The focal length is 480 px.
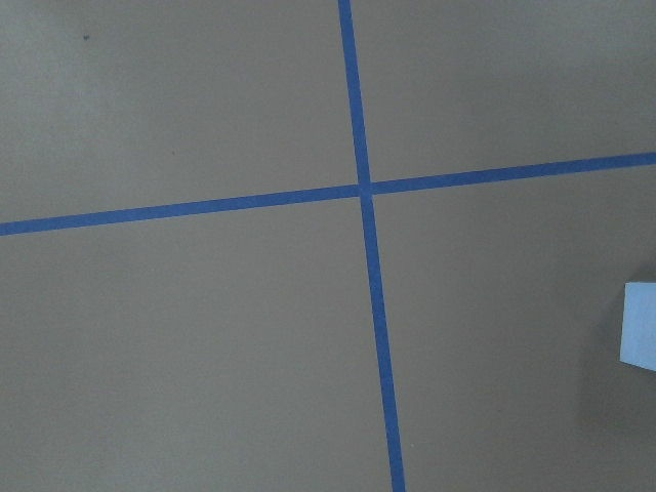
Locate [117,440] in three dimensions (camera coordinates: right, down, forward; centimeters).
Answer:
(-16.6, 15.2, 37.5)

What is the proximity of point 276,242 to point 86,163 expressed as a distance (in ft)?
0.549

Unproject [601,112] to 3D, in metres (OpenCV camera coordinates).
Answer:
(0.218, -0.108, 0.379)

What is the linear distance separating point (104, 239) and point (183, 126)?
11.1cm

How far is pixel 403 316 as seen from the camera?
0.375 m

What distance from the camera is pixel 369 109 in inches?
15.07

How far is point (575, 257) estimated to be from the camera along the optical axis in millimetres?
374

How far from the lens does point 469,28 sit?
38.4cm

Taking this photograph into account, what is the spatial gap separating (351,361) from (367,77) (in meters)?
0.228

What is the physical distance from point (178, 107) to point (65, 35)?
0.374ft

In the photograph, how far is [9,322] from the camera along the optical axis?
38.1cm

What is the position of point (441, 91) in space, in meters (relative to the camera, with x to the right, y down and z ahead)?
(0.091, -0.126, 0.382)

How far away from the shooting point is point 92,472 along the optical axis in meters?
0.375

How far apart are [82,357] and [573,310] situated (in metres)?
0.390

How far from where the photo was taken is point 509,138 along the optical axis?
0.379 metres

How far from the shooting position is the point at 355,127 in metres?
0.382

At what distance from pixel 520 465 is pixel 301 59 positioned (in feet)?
1.194

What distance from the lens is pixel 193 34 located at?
389 mm
